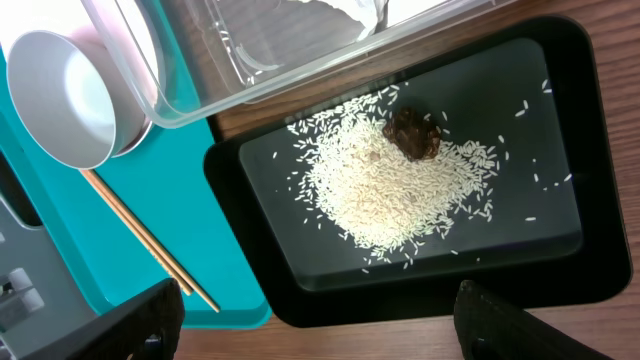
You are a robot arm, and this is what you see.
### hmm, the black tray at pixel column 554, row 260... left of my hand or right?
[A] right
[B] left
[A]

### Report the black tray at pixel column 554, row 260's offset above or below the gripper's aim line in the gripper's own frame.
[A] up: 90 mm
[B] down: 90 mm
[B]

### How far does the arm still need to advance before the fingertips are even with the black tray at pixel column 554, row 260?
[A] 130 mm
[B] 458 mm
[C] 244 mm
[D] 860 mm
[A]

